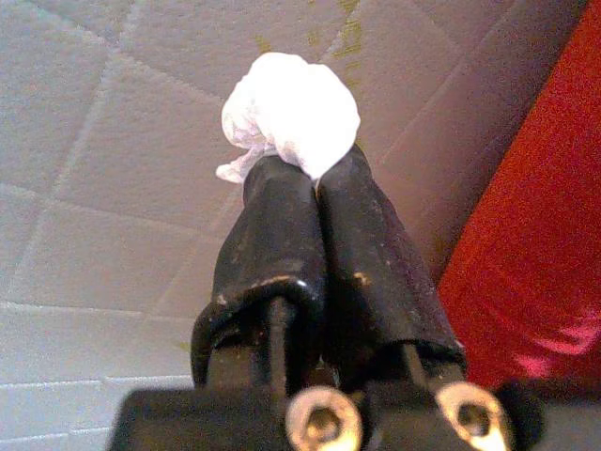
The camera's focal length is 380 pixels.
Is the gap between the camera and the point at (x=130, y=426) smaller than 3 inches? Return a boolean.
True
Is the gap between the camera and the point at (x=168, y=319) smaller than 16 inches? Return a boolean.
True
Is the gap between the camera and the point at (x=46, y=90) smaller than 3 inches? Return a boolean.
False
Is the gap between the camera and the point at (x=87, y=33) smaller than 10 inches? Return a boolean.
True
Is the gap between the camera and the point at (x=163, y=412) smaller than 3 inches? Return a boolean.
True
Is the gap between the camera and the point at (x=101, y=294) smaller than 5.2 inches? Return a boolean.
False
